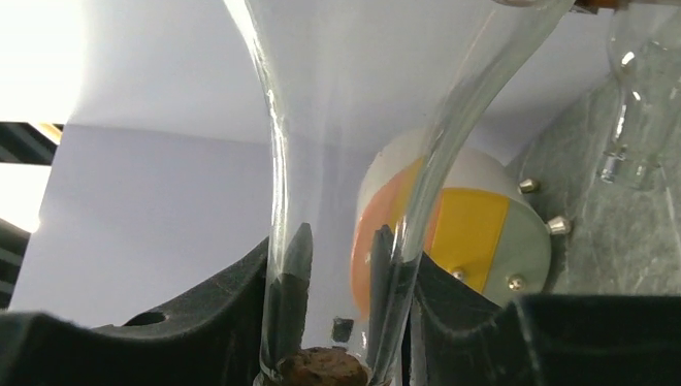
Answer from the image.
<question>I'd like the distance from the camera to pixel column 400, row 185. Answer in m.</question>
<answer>around 0.097 m</answer>
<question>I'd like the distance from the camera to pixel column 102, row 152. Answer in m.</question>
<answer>around 0.914 m</answer>
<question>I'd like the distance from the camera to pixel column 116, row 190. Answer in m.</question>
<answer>around 0.891 m</answer>
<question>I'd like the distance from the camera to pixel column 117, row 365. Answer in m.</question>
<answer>around 0.047 m</answer>
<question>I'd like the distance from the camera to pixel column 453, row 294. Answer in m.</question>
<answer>around 0.086 m</answer>
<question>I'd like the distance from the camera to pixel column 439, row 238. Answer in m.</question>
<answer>around 0.552 m</answer>
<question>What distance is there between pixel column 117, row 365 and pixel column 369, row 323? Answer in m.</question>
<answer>around 0.065 m</answer>
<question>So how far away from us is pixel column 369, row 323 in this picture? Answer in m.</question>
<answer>around 0.104 m</answer>
